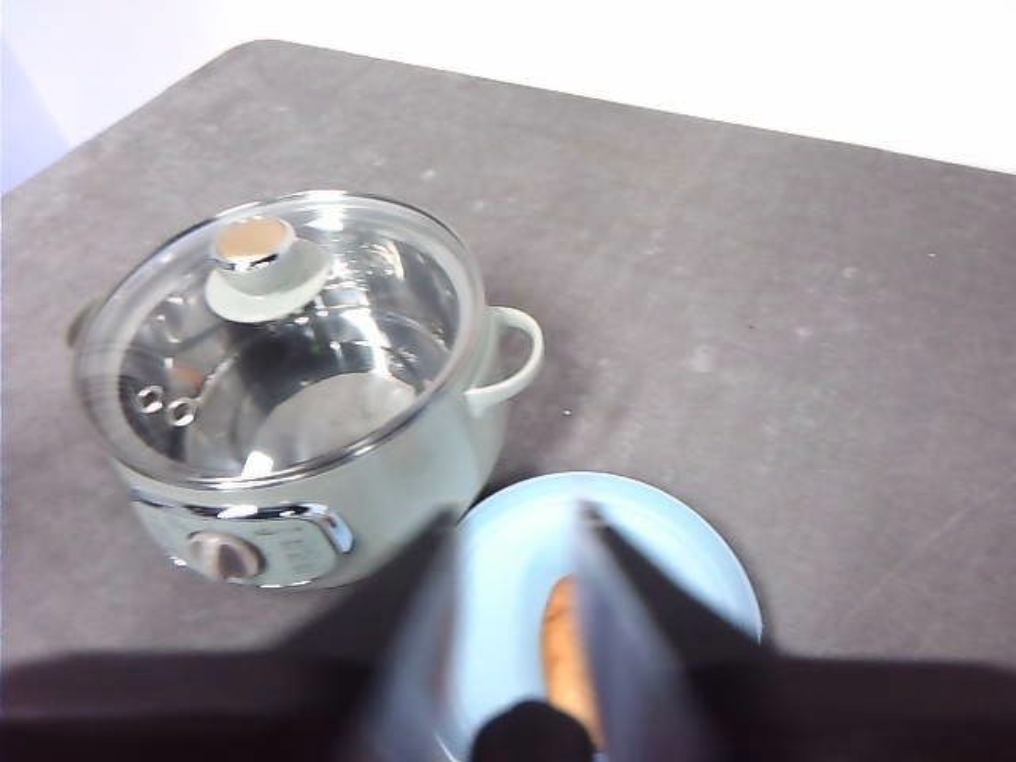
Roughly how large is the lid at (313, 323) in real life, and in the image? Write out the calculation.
Real span ≈ 23.7 cm
Opposite edges: (89, 413), (472, 260)
Apparent span = √((472 - 89)² + (413 - 260)²) = 412 px
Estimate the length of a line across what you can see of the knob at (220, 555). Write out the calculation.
Real span ≈ 4.0 cm
Opposite edges: (190, 550), (262, 564)
Apparent span = √((262 - 190)² + (564 - 550)²) = 73 px
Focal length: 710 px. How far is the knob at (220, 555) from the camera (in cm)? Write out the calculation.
Depth = focal length · real span / apparent span = 710 · 4.0 / 73 = 38.9 cm
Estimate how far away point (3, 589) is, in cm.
47.8
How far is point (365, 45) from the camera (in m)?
0.94
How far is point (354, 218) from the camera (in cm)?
49.6
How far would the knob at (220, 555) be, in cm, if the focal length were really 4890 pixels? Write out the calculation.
Depth = focal length · real span / apparent span = 4890 · 4.0 / 73 = 267.9 cm
